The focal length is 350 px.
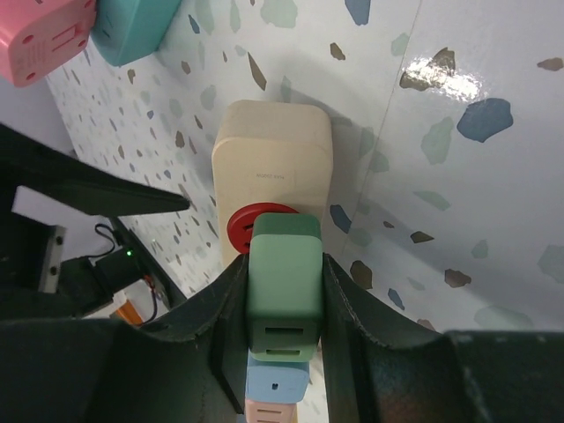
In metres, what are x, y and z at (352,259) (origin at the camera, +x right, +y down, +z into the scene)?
(0.032, 0.022, 0.178)

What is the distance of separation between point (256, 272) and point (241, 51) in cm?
11.2

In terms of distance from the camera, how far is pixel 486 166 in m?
0.11

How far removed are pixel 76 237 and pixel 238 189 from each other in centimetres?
84.0

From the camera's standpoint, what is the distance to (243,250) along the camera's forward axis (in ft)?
0.52

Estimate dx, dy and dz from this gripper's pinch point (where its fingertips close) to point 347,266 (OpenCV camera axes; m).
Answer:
(0.032, 0.008, 0.034)

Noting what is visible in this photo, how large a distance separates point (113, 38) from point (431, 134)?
0.19m

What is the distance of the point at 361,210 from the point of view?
156 millimetres

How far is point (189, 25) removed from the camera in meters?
0.19

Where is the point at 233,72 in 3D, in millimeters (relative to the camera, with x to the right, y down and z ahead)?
(-29, -75, 180)

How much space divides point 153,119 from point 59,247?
0.416 feet

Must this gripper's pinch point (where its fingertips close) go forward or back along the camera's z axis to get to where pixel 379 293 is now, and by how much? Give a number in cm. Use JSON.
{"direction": "forward", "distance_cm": 2.4}

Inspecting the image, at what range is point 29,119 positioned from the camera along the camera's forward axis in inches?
24.00

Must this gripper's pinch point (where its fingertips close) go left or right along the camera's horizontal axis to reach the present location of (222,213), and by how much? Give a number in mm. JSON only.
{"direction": "left", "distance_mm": 26}

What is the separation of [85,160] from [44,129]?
0.341ft

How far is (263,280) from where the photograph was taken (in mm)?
118

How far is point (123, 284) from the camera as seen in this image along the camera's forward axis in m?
0.56

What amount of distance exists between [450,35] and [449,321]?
11.0 cm

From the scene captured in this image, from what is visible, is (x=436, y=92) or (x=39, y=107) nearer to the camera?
(x=436, y=92)

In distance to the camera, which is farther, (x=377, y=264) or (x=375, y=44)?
(x=377, y=264)

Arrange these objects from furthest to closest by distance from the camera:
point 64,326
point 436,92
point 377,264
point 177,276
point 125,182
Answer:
1. point 177,276
2. point 125,182
3. point 377,264
4. point 436,92
5. point 64,326

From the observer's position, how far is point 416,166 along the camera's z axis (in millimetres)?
125

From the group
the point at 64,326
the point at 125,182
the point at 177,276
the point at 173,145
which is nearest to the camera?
the point at 64,326

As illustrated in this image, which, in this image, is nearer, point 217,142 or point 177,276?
point 217,142

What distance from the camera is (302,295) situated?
115mm

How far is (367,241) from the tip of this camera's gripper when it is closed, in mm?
41

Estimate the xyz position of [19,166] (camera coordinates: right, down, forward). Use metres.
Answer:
(-0.136, -0.025, 0.173)
